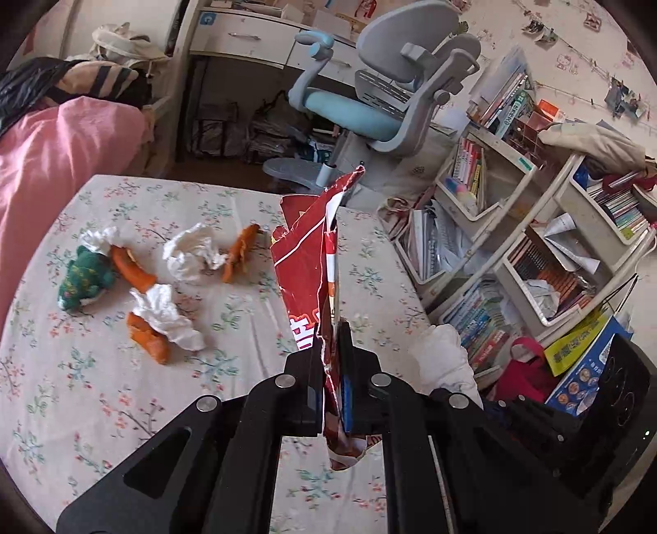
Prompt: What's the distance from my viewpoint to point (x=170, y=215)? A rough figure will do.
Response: about 27 cm

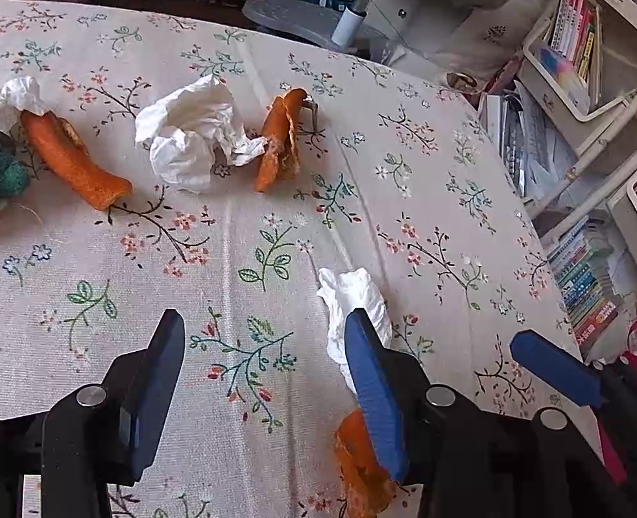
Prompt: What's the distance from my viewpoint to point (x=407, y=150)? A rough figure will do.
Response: about 29 cm

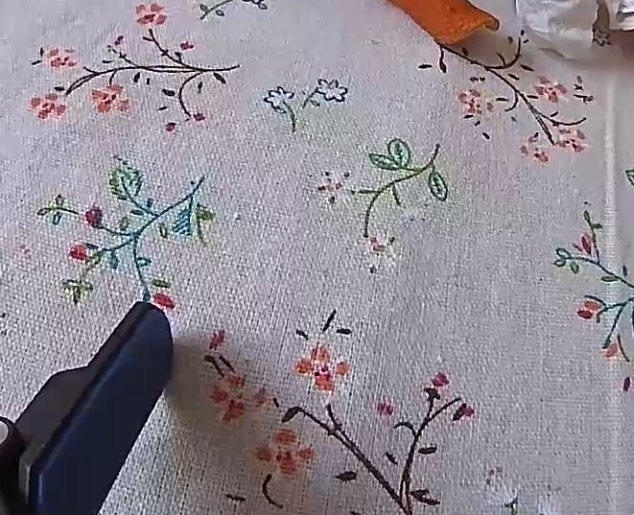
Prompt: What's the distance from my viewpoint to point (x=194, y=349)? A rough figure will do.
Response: about 13 cm

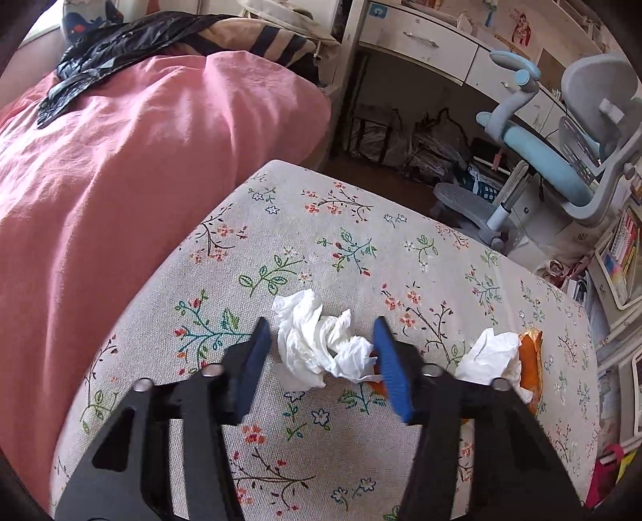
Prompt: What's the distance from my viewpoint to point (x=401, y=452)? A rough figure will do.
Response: about 10 cm

